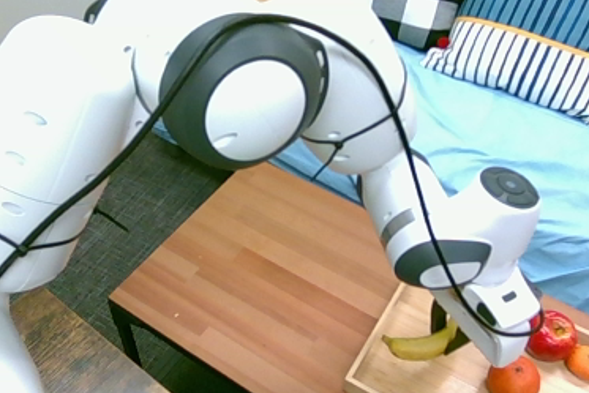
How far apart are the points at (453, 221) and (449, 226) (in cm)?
0.8
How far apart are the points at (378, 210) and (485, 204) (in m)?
0.126
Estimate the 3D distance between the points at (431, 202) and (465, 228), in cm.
5.1
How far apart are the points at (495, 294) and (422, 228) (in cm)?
15.5
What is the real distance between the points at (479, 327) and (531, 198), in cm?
21.8
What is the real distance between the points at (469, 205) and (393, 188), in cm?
9.3
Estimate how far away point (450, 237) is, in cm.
71.1
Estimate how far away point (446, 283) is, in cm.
73.9
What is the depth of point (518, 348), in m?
0.810
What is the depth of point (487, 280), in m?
0.782
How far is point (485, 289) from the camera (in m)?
0.791
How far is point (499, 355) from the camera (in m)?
0.815
